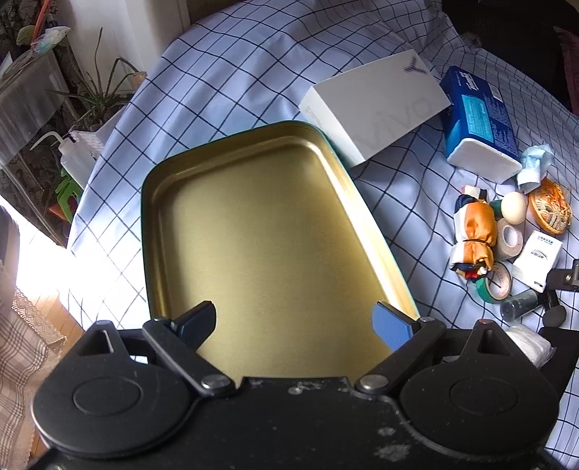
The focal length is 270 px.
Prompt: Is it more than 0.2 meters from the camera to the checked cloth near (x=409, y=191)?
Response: yes

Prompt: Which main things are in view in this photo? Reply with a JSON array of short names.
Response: ["gold tray", "checked sheet", "white box", "blue and white box", "orange-wrapped item", "rolls of tape", "plants", "white bottle", "black gripper"]

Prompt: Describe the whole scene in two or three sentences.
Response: An empty gold-coloured tray lies on a pale sheet with a dark checked pattern, with a black gripper reaching in from the bottom. Boxes and an assortment of small items sit to the right of the tray. Plants and a white bottle can be seen at the left.

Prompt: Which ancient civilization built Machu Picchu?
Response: The Inca

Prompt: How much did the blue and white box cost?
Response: Can't tell from the photo.

